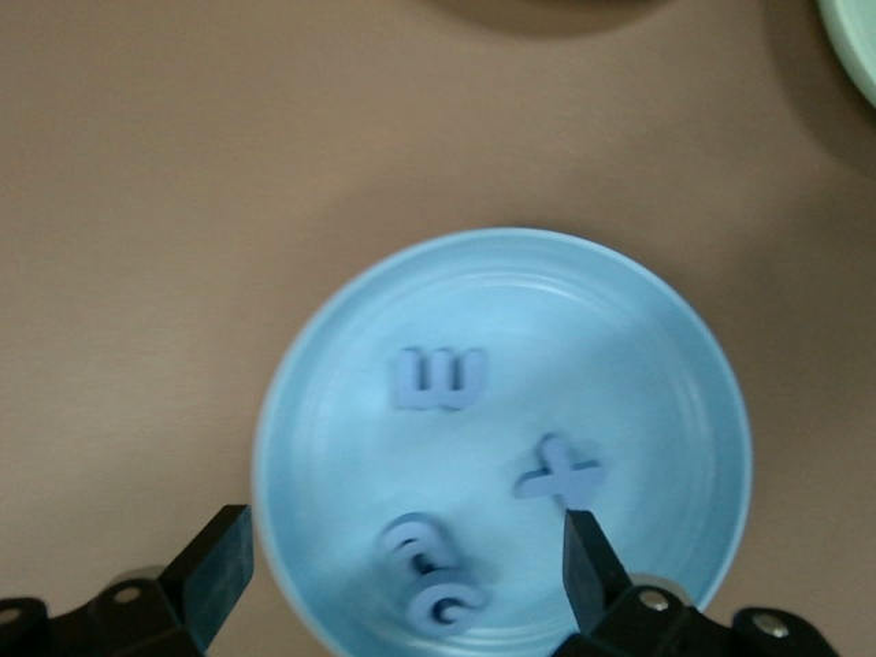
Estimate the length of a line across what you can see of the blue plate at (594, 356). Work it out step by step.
Real size ≈ 19.5 cm
Edge pixels: (258, 442), (749, 442)
Size in pixels = 749 − 258 = 491 px
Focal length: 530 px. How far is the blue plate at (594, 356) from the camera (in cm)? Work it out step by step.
Distance = focal length × real size / size in pixels = 530 × 19.5 / 491 = 21.0 cm
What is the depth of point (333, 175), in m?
0.225
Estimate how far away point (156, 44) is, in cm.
21.8
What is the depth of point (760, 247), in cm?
23.1
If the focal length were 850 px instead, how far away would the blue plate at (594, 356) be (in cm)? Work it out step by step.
Distance = focal length × real size / size in pixels = 850 × 19.5 / 491 = 33.8 cm
